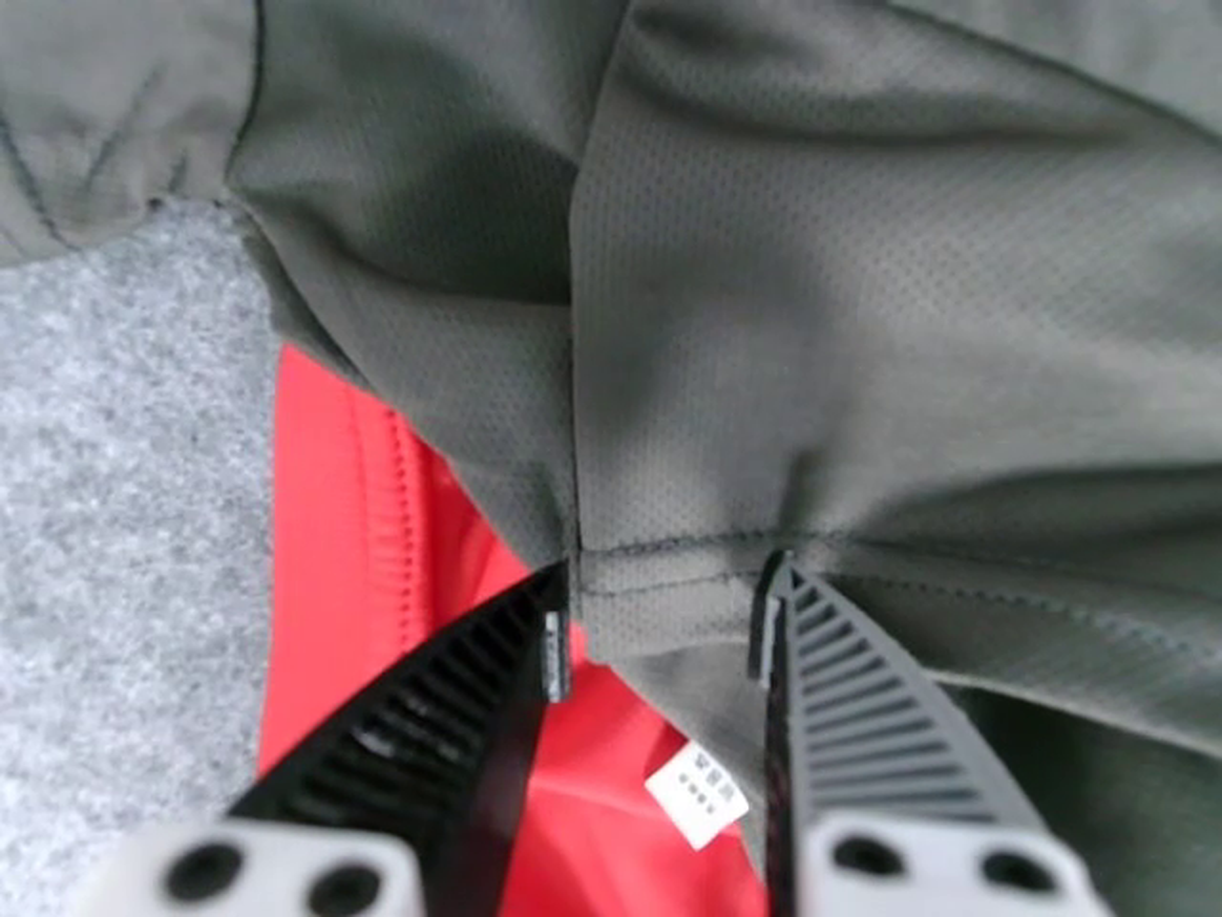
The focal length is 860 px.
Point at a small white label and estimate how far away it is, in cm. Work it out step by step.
Pixel: (699, 791)
Endpoints: (669, 815), (726, 770)
Span in pixels = sqrt((726 - 669)^2 + (815 - 770)^2) = 73 px
Actual span: about 1.3 cm
Distance = focal length * actual span / span in pixels = 860 * 1.3 / 73 = 15.3 cm
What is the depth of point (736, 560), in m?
0.131
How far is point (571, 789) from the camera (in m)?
0.150
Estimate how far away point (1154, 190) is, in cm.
11.3
